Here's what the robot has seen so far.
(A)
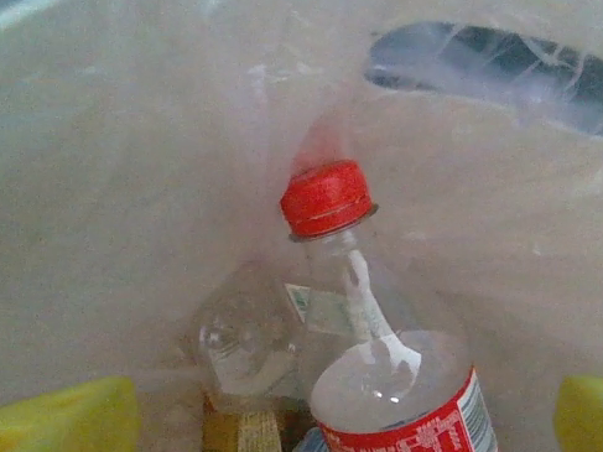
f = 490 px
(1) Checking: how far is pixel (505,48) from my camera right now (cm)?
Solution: That's 12.7 centimetres.
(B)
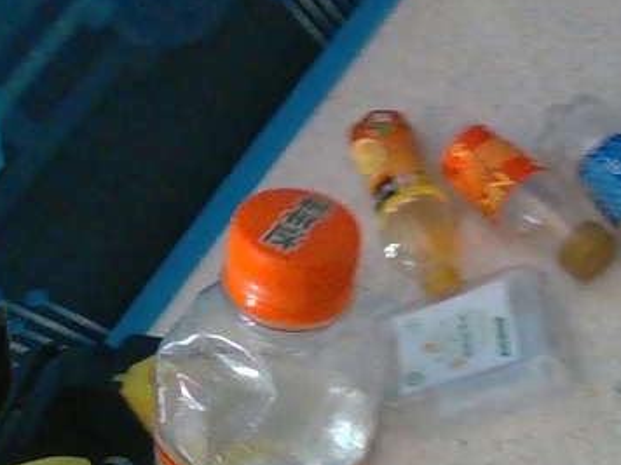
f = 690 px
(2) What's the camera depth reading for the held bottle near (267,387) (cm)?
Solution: Around 16.5 centimetres.
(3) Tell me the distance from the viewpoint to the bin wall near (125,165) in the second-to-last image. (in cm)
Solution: 10.6 centimetres.
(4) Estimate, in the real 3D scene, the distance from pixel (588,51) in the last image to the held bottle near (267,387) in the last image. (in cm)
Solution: Somewhere around 52.4 centimetres.
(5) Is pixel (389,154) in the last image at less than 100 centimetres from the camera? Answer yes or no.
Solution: yes
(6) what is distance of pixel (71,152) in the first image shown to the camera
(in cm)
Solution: Around 8.8 centimetres.
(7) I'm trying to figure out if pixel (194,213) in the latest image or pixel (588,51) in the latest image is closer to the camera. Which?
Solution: It's pixel (588,51) in the latest image.
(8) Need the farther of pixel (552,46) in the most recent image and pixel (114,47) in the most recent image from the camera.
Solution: The farther one is pixel (114,47) in the most recent image.
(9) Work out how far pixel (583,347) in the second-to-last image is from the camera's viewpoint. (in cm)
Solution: 19.6 centimetres from the camera.
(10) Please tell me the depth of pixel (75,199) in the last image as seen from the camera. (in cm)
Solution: I'd estimate 74.8 centimetres.
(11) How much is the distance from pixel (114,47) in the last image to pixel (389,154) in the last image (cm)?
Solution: That's roughly 31.9 centimetres.
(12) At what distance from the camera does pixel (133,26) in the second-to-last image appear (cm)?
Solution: About 8.3 centimetres.
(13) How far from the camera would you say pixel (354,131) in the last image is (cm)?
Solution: 62.5 centimetres from the camera.
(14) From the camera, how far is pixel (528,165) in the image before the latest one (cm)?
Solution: About 15.9 centimetres from the camera.
